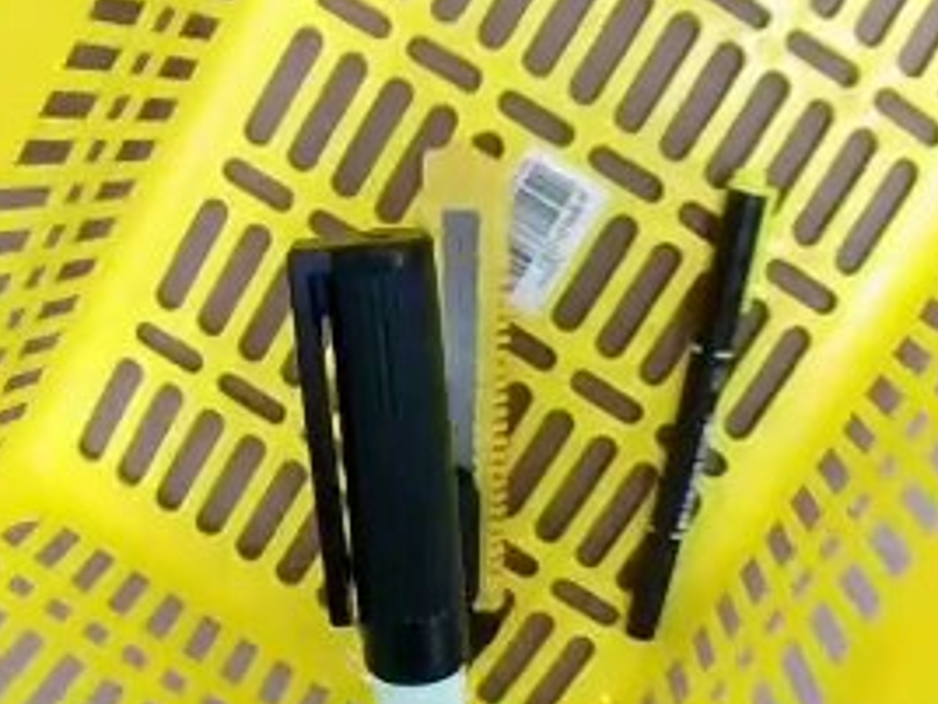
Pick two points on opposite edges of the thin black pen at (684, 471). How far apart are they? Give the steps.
Physical span ≈ 12.8 cm
Edges: (642, 640), (753, 195)
Apparent span = √((753 − 642)² + (640 − 195)²) = 459 px
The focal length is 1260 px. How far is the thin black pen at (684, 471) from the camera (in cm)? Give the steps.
Depth = focal length × physical span / apparent span = 1260 × 12.8 / 459 = 35.1 cm
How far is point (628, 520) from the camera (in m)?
0.35
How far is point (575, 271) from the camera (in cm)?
33.1
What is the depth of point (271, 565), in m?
0.37
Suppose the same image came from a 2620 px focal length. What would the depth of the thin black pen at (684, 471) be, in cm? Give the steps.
Depth = focal length × physical span / apparent span = 2620 × 12.8 / 459 = 73.1 cm
